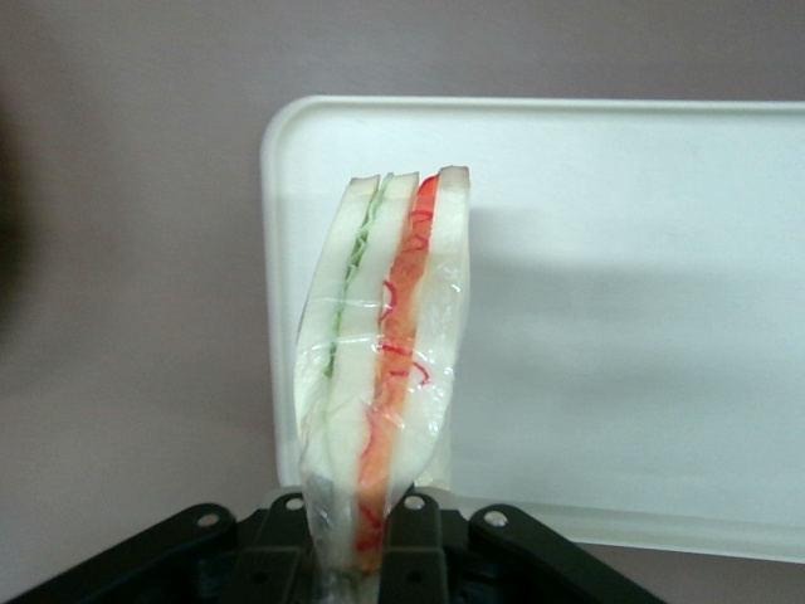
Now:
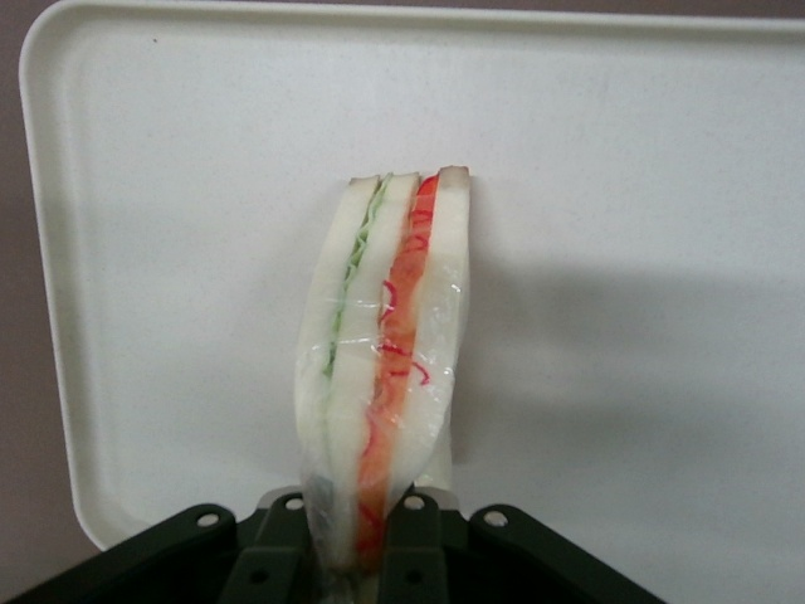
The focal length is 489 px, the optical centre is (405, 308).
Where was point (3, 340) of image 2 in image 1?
[227, 349]
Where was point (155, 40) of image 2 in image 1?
[367, 123]
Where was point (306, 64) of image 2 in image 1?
[482, 137]
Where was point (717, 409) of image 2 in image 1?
[783, 371]
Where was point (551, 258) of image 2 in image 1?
[661, 268]
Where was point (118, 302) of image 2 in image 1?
hidden
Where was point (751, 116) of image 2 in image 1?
out of view
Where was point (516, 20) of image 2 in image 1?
[639, 104]
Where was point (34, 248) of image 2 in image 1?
[258, 277]
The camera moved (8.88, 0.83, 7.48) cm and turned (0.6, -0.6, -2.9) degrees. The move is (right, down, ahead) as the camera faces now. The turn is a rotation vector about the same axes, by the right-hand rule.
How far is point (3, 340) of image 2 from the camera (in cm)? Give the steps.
Same point in image 1: (227, 349)
Lens distortion: small
Corrected for the turn = (227, 349) rotated by (-0.6, 0.6, 2.9) degrees = (231, 345)
Shift in x = 231 − 3 = 228 px
Pixels from centre = 231 − 405 = -174 px
Depth = (focal length × move right − pixels from centre × move ahead) / shift = (489 × 8.88 − (-174) × 7.48) / 228 = (4342.32 − (-1301.52)) / 228 = 5643.84 / 228 = 24.8 cm
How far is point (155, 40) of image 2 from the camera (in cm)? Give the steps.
Same point in image 1: (367, 123)
Lens distortion: small
Corrected for the turn = (367, 123) rotated by (-0.6, 0.6, 2.9) degrees = (382, 127)
Shift in x = 382 − 155 = 227 px
Pixels from centre = 382 − 405 = -23 px
Depth = (focal length × move right − pixels from centre × move ahead) / shift = (489 × 8.88 − (-23) × 7.48) / 227 = (4342.32 − (-172.04)) / 227 = 4514.36 / 227 = 19.9 cm
